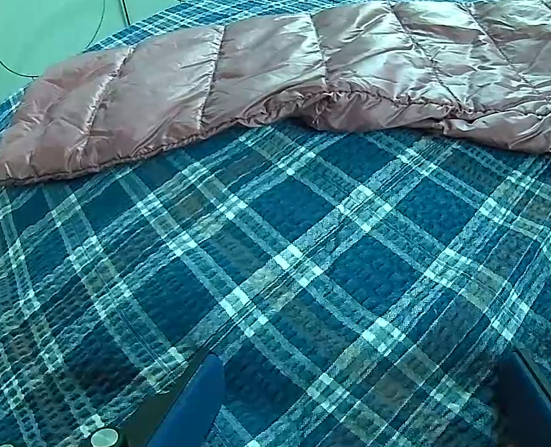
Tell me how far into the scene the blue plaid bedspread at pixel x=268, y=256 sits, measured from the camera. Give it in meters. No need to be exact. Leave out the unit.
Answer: 0.14
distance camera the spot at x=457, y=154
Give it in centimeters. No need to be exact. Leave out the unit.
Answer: 16
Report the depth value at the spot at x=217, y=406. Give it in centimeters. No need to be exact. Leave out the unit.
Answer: 11
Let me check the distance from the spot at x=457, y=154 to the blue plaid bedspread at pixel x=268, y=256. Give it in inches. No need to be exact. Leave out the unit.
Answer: 4
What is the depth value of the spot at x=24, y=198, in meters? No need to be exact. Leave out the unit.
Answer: 0.19
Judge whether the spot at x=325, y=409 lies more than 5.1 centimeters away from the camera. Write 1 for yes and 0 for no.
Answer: 1
